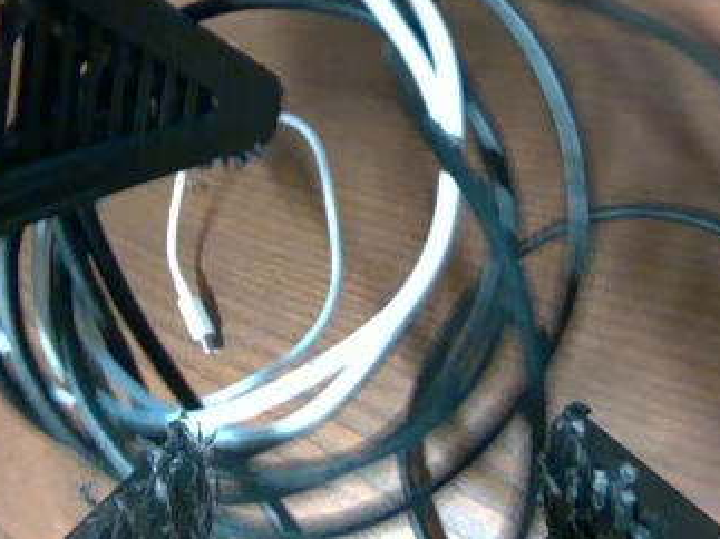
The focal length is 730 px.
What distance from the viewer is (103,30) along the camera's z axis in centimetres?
11.8

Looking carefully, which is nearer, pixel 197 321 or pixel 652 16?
pixel 652 16

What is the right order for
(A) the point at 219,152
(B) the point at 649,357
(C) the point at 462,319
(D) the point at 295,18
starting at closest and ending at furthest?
(A) the point at 219,152 → (B) the point at 649,357 → (C) the point at 462,319 → (D) the point at 295,18

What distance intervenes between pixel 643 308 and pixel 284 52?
0.18 metres

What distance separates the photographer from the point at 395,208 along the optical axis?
10.50 inches

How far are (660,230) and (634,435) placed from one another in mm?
63

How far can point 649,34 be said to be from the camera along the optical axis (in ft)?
0.81

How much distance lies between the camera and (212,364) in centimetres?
28.0

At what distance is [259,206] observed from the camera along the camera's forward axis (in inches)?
11.50

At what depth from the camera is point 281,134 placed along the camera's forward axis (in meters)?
0.30

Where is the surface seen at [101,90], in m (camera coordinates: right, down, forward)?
(-0.045, -0.031, 0.123)

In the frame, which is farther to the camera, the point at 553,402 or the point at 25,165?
the point at 553,402

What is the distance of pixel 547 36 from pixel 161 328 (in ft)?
0.62

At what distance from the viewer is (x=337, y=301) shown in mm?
265

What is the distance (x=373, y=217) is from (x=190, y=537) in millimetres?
192

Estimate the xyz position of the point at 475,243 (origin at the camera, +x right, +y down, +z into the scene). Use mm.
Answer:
(40, -9, 250)

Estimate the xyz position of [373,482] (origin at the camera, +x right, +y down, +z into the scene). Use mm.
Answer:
(4, 69, 241)

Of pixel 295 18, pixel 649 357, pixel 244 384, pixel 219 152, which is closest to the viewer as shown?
pixel 219 152

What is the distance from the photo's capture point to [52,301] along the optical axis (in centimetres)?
14.4

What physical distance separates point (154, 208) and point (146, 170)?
0.19 meters

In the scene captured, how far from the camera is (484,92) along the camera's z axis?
0.869 feet

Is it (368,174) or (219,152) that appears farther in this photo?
(368,174)
